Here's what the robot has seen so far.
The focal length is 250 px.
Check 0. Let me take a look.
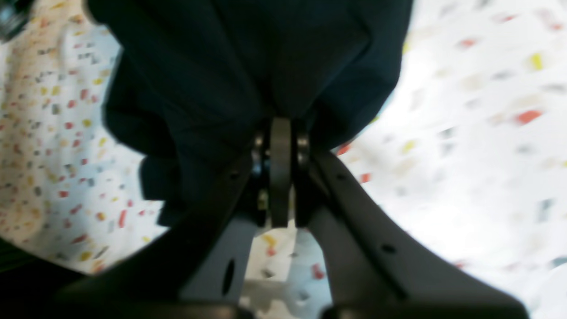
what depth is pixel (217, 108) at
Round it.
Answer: 6 inches.
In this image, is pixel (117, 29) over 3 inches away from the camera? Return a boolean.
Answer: True
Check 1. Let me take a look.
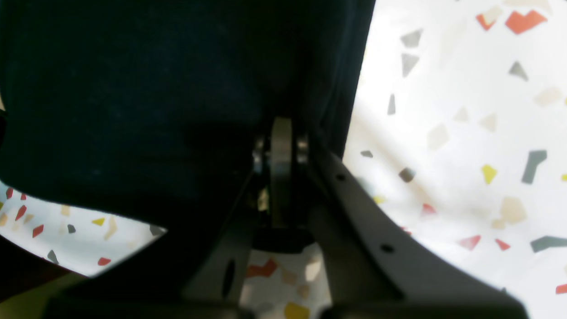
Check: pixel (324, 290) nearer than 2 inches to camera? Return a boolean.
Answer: False
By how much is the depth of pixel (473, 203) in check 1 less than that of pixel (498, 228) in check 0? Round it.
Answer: 2 inches.
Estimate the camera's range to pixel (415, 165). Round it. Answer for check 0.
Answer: 7 inches.
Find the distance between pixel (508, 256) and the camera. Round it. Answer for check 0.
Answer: 6 inches.
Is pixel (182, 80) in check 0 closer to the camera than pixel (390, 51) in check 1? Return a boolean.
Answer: False
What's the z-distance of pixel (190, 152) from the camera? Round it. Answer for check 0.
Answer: 6 inches.
